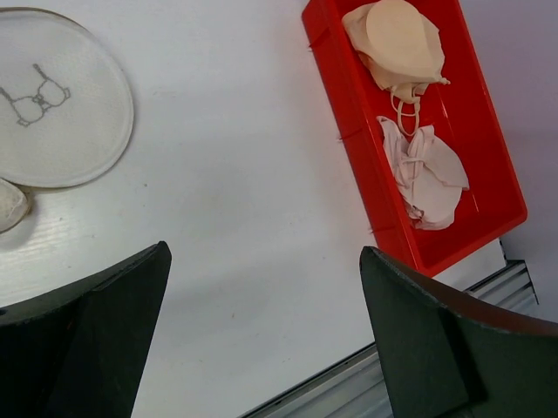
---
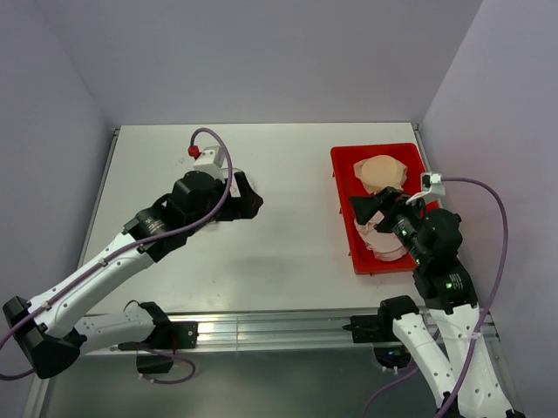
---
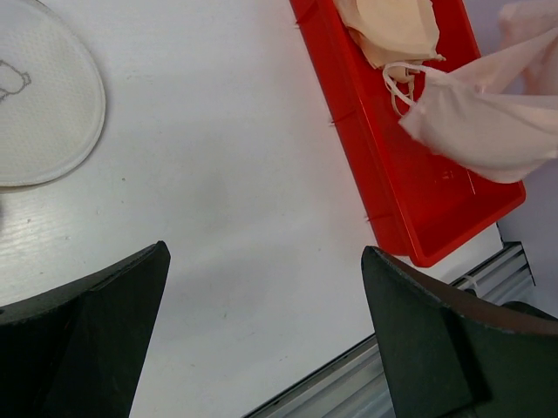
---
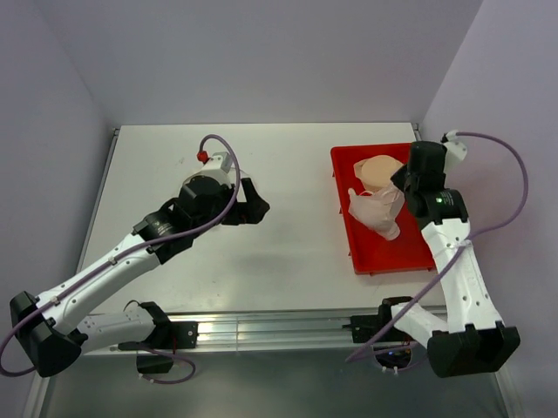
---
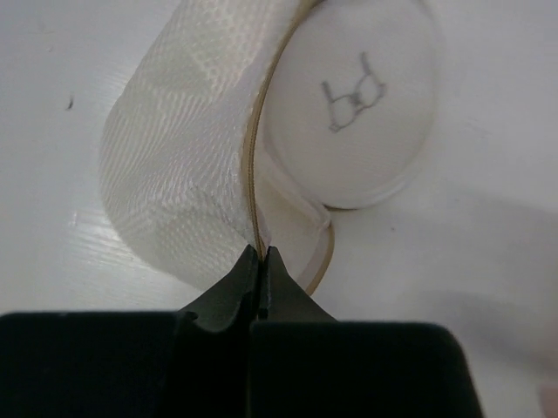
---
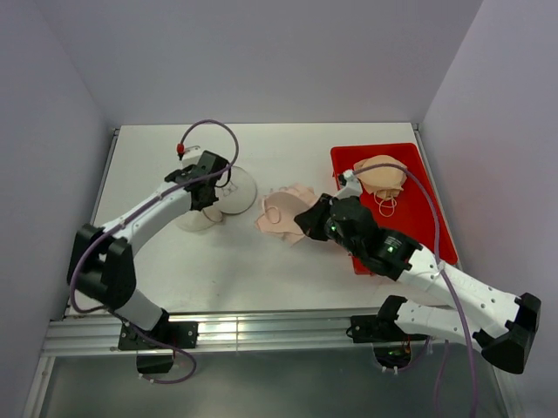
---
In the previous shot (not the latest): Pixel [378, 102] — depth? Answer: 10.4in
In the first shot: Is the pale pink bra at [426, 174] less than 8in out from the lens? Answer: no
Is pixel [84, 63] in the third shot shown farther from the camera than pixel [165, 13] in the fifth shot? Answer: yes
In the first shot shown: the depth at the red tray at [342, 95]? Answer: 18.8in
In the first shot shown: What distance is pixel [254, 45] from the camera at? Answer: 18.4in
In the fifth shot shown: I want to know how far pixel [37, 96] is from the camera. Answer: 9.9in
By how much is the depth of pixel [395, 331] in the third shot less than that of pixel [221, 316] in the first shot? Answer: 11.2in
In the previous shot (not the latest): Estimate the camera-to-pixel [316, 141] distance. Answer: 10.7in
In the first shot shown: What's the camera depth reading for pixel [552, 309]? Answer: 25.9in
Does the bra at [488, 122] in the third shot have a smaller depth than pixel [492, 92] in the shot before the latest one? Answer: no
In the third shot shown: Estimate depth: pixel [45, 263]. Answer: 11.9in
